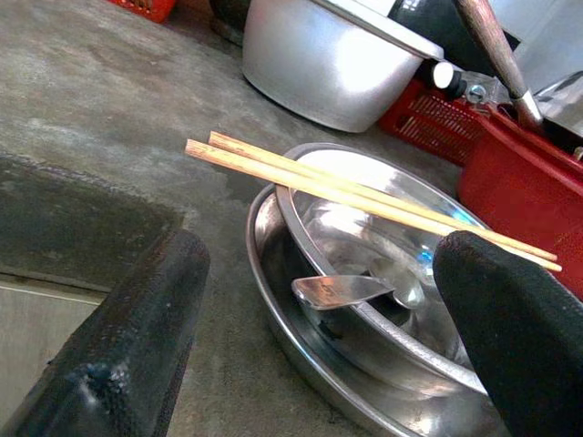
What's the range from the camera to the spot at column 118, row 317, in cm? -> Estimated at 6.1 cm.
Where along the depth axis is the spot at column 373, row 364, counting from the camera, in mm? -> About 130 mm from the camera.
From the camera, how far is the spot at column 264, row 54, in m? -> 0.390 m.
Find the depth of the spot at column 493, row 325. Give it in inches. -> About 3.0 in.
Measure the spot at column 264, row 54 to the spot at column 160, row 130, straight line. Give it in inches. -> Roughly 7.3 in in a straight line.
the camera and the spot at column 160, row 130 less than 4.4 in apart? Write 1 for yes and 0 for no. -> 0
